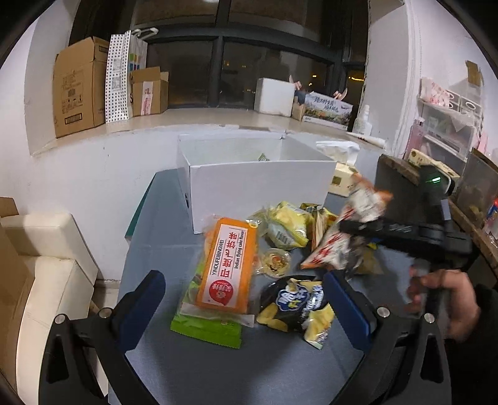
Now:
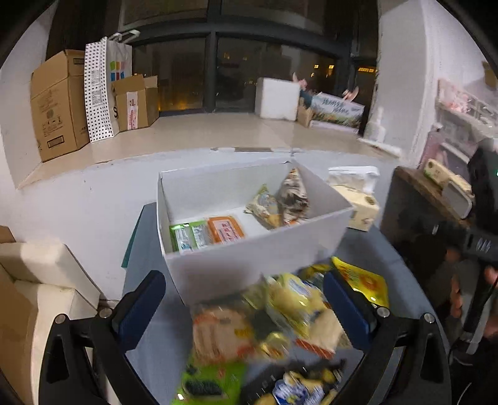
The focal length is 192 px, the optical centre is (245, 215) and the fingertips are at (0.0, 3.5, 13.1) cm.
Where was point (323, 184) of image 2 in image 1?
[311, 149]
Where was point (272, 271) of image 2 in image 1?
[270, 205]
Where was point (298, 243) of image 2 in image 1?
[291, 180]
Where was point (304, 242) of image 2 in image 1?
[296, 181]
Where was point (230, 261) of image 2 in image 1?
[239, 181]
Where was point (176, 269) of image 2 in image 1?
[197, 181]
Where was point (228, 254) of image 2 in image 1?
[238, 173]
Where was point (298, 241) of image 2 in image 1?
[291, 178]
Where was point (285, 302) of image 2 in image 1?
[283, 216]
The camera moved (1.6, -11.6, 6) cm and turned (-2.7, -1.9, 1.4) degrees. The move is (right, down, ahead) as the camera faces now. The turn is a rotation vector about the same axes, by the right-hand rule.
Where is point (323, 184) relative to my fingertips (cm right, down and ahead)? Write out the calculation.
Same point in image 1: (311, 149)
Lens distortion: too large to triangulate
Depth by eye ≈ 33.4 cm
Right of the camera ≈ 14.5 cm
Down from the camera ≈ -5.8 cm
From the fingertips = (right, down, depth) - fingertips = (14.5, -5.8, 33.4) - (0.0, 3.5, 13.1) = (14.5, -9.3, 20.3) cm
Between the fingers? no
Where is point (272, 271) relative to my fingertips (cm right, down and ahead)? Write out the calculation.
Same point in image 1: (270, 205)
Lens distortion: small
With the camera's turn undone = (270, 205) rotated by (2.7, 1.9, -1.4) degrees = (276, 195)
Disparity in y = 195 - 271 = -76 px
Pixels from centre = 195 - 215 = -20 px
Depth = (focal length · move down - pixels from centre · move ahead) / disparity = (192 · (-11.6) - (-20) · 6) / (-76) = (-2227.2 - (-120)) / (-76) = -2107.2 / (-76) = 27.7 cm
Right of the camera ≈ 4.0 cm
Down from the camera ≈ 8.3 cm
From the fingertips = (right, down, depth) - fingertips = (4.0, 8.3, 27.7) - (0.0, 3.5, 13.1) = (4.0, 4.8, 14.6) cm
Between the fingers? no
